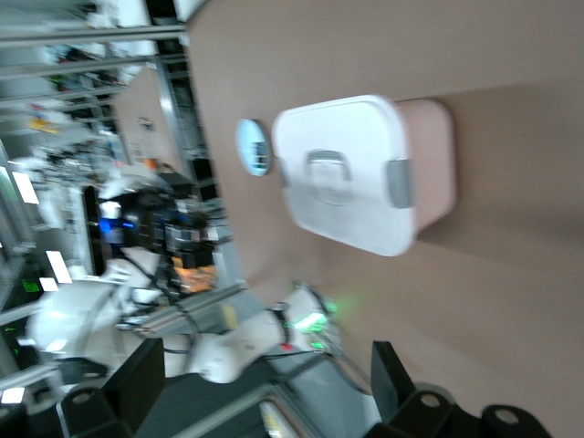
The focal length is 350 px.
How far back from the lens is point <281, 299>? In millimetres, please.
1375
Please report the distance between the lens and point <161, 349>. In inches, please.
6.0
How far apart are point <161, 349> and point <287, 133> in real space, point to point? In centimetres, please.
55.9
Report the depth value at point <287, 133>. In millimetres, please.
664
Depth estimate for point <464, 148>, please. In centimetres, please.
53.2
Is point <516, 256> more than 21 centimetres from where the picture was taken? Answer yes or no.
Yes
